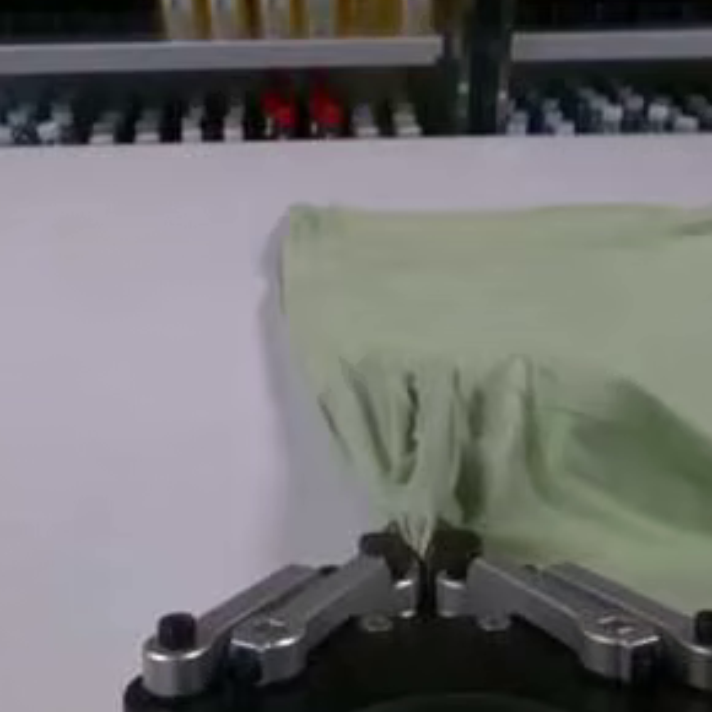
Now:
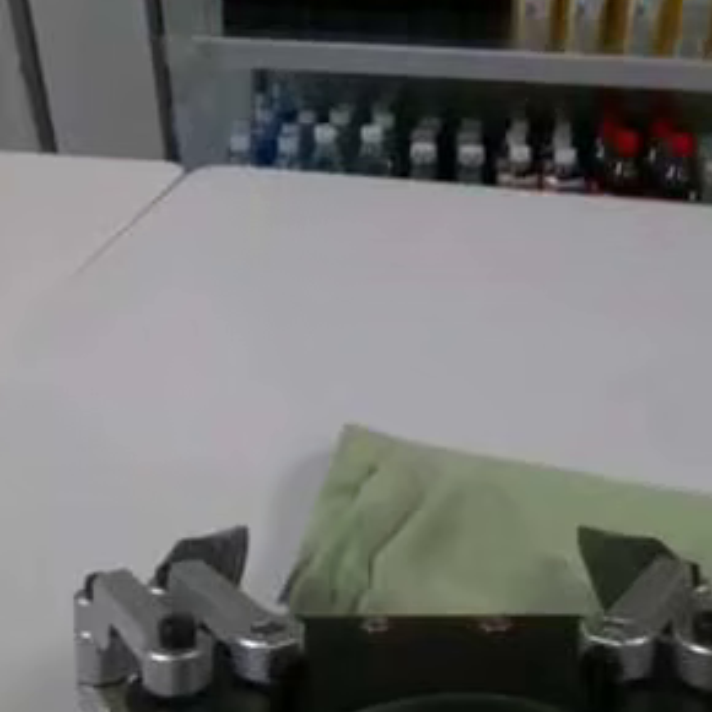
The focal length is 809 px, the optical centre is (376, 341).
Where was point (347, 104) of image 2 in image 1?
[27, 104]
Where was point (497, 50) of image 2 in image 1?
[151, 42]
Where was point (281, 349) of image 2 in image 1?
out of view
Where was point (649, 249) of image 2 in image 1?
[152, 178]
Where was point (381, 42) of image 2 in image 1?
[37, 42]
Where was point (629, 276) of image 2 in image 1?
[125, 198]
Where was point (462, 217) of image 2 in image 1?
[4, 170]
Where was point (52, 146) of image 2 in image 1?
out of view
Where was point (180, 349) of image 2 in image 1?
out of view
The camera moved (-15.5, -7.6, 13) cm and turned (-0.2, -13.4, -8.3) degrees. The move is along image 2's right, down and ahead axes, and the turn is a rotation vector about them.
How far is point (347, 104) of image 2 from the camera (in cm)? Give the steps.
Match in image 1: (27, 104)
Lens distortion: small
With the camera's turn undone = (27, 104) rotated by (0.2, 13.4, 8.3) degrees = (268, 84)
Parallax in x = 268 - 347 = -79 px
Pixels from centre = 268 - 376 = -108 px
Depth = (focal length × move right - pixels from centre × move ahead) / parallax = (809 × (-15.5) - (-108) × 13) / (-79) = (-12539.5 - (-1404)) / (-79) = -11135.5 / (-79) = 141.0 cm
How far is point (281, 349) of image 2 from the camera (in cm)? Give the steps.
Match in image 1: out of view, so can't triangulate
Depth ≈ 36.7 cm
